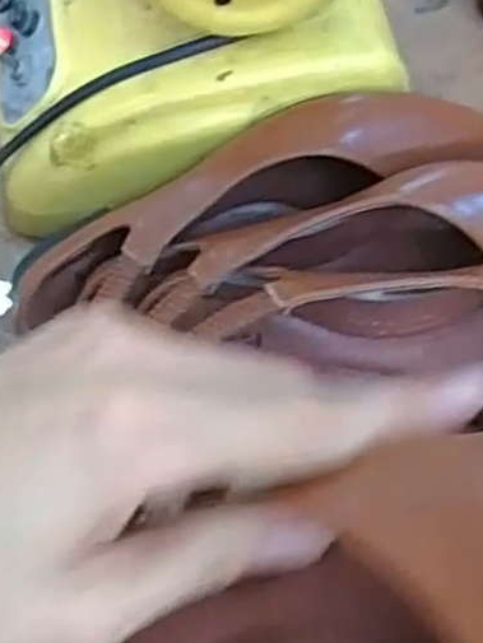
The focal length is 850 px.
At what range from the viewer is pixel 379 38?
388 mm

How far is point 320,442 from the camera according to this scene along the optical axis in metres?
0.20

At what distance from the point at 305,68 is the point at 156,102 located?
0.229ft

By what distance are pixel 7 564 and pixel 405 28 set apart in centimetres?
40.9

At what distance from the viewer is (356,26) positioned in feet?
1.28

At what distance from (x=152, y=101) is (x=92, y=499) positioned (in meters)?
0.24

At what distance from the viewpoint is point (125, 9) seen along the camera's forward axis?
0.40m

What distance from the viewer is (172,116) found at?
38.4cm

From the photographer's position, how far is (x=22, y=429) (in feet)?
0.63

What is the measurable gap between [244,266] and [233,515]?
154 millimetres

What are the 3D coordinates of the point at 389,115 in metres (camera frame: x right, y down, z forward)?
(0.068, -0.095, 0.381)

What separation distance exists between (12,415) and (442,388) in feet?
0.32

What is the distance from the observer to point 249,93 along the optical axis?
0.38 m

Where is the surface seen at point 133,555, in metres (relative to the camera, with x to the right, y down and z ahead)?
(-0.024, 0.052, 0.201)

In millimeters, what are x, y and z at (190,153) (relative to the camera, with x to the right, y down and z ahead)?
(-23, -78, 391)

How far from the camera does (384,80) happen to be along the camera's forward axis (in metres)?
0.39

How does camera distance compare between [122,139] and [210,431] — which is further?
[122,139]

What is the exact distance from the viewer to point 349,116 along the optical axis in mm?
381

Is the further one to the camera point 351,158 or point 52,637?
point 351,158

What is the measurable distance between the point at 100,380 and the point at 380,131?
23.0 centimetres
